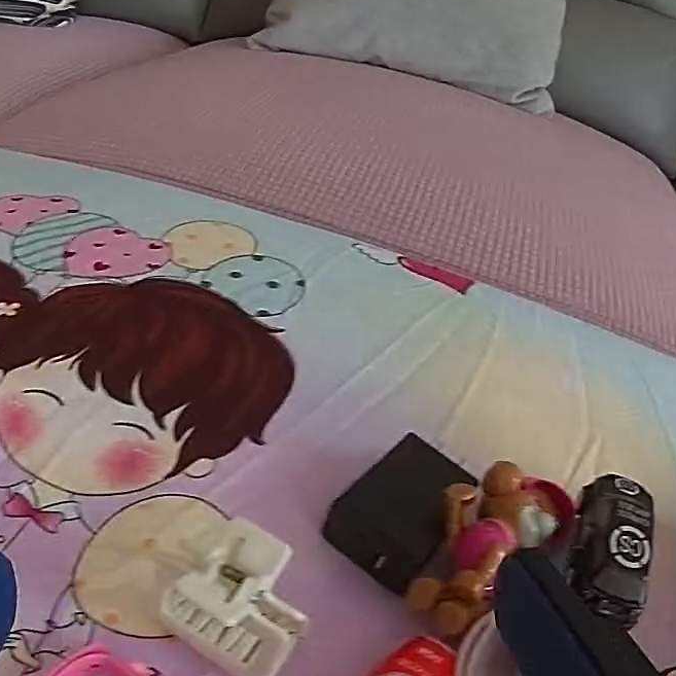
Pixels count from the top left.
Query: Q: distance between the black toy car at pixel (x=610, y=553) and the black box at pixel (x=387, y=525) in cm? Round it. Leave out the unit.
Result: 8
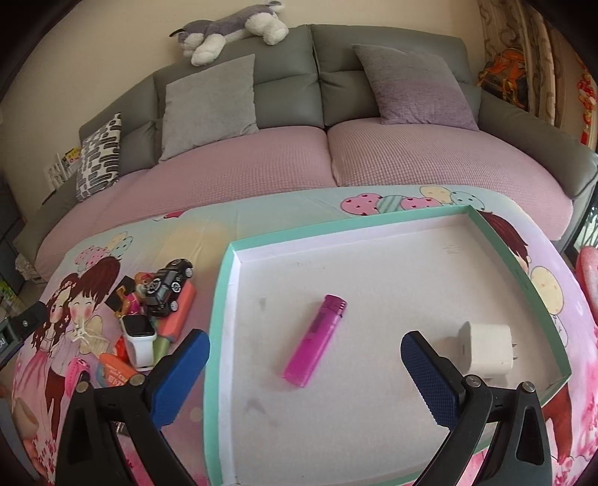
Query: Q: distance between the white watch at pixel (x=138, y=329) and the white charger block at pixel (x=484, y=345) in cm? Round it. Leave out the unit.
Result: 29
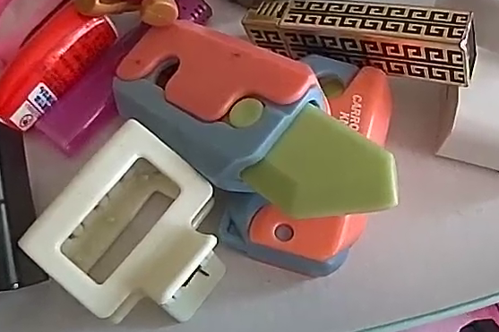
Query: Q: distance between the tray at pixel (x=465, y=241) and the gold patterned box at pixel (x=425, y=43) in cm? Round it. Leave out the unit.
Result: 7
